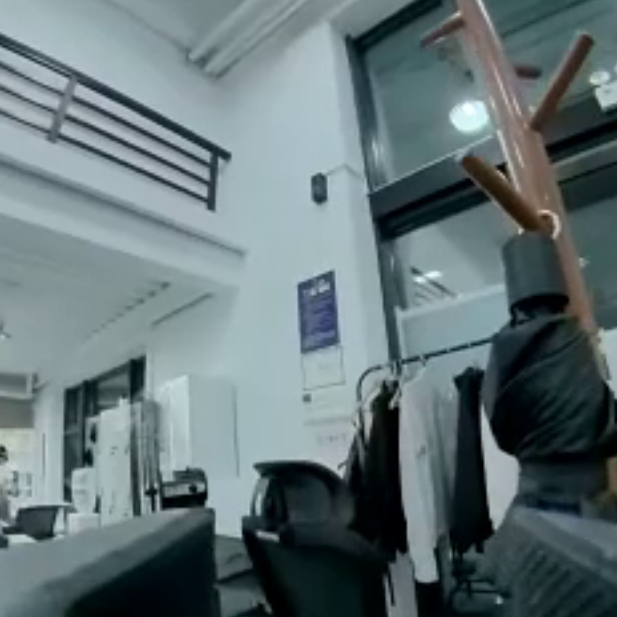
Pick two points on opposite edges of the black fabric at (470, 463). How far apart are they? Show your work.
Actual size ≈ 63.7 cm
Edges: (470, 370), (470, 549)
Size in the image = 549 - 370 = 179 px
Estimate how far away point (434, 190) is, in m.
2.228
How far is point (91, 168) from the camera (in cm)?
198.9
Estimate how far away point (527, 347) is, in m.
0.214
